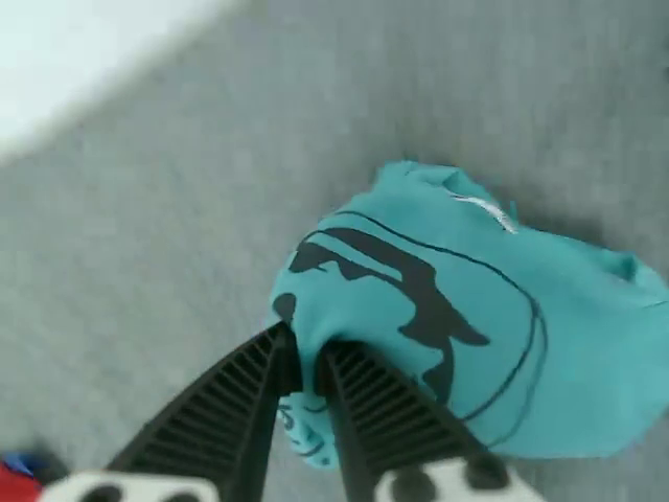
How far from the camera would you say pixel [190, 454] is? Tell me briefly.
Answer: 8 cm from the camera.
Pixel [240, 187] to pixel [215, 126], how far? Tell me briefly.
Answer: ~6 cm
Give the depth of pixel [485, 103] relative to the camera. Tell me briefly.
Answer: Roughly 34 cm from the viewpoint.
Report the depth value at pixel [661, 189]. Tell me briefly.
Answer: 30 cm, roughly.
At what distance from the camera does pixel [215, 126] appear? Tell me briefly.
Answer: Close to 37 cm.
